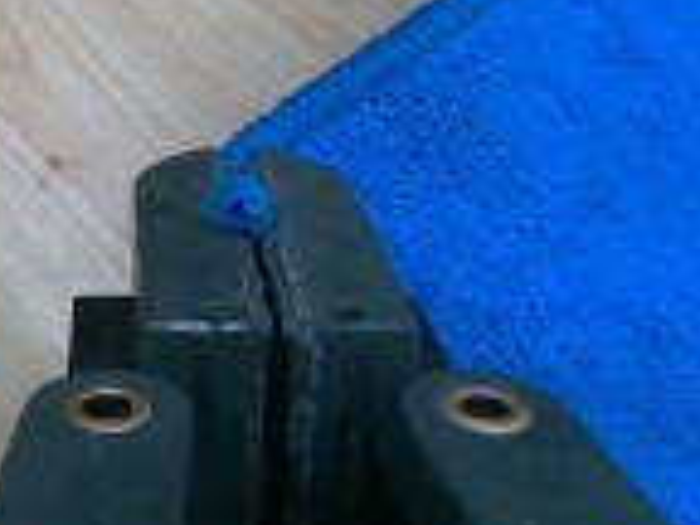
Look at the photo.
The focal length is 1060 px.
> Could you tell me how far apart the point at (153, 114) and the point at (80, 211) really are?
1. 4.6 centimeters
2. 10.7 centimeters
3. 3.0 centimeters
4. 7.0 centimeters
3.
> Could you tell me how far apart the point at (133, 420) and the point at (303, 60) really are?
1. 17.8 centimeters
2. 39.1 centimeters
1.
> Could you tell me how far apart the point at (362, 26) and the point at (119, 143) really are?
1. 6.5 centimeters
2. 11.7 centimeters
1.
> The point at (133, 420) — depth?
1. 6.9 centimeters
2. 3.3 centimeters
1.
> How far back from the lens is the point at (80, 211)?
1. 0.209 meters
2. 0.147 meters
1.
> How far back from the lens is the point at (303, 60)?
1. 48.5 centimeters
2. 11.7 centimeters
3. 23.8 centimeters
3.
